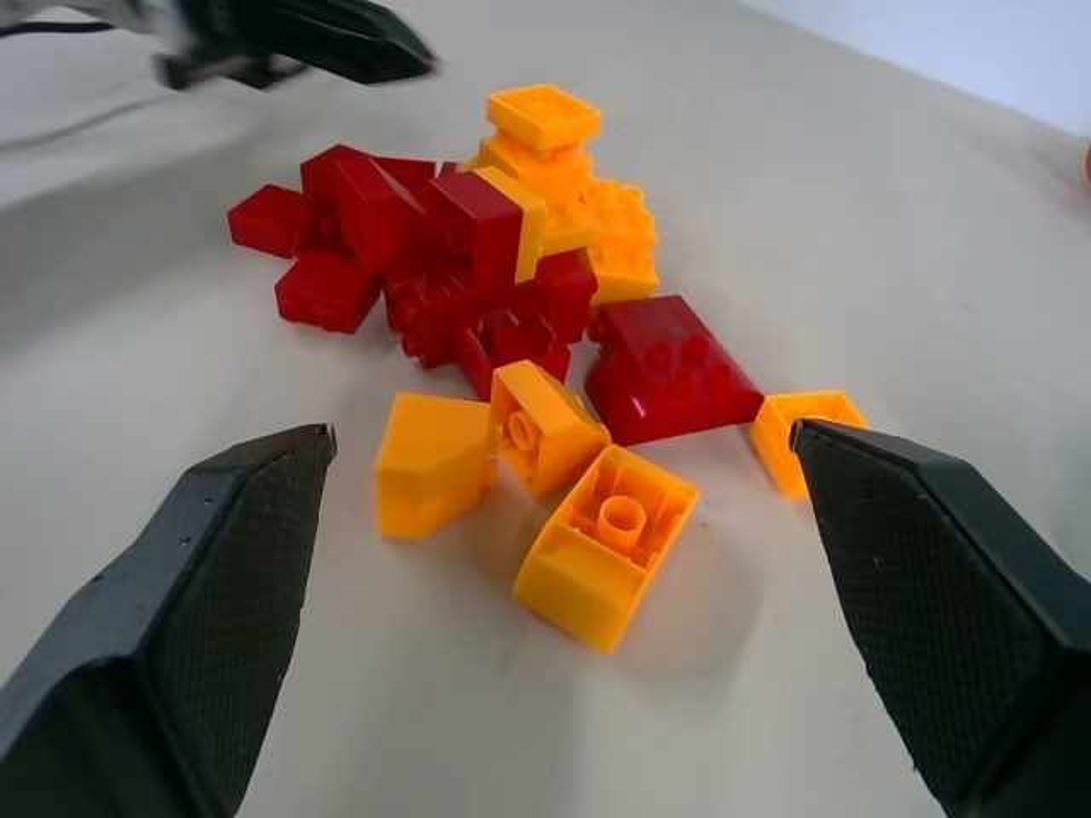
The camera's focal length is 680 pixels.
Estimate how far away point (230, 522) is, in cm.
6.8
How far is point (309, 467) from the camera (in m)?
0.09
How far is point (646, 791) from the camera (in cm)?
15.1
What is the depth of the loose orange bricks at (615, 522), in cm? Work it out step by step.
True size: about 5.3 cm
Endpoints: (557, 625), (650, 462)
Size in the image = sqrt((650 - 557)^2 + (625 - 462)^2) = 188 px
Distance = focal length * true size / size in the image = 680 * 5.3 / 188 = 19.2 cm
